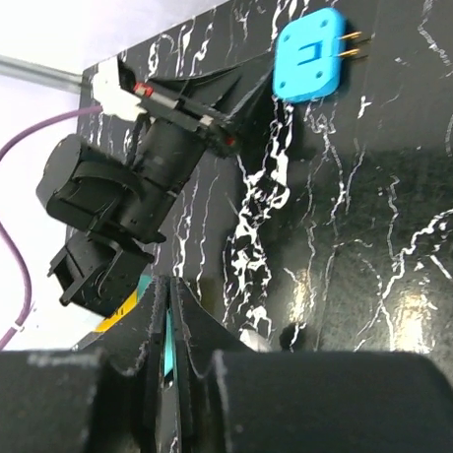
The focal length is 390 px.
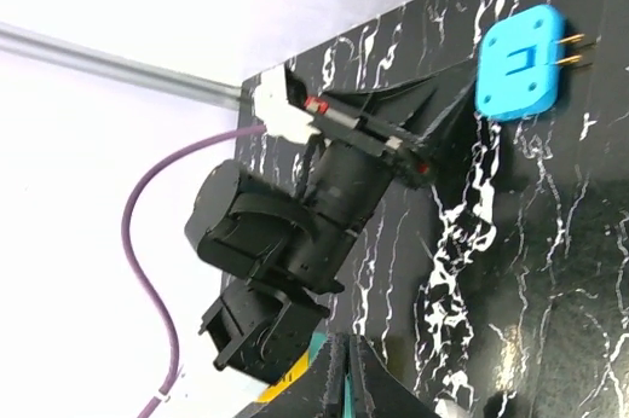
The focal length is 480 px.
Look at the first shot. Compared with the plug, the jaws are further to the left in the image.
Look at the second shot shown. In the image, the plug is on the right.
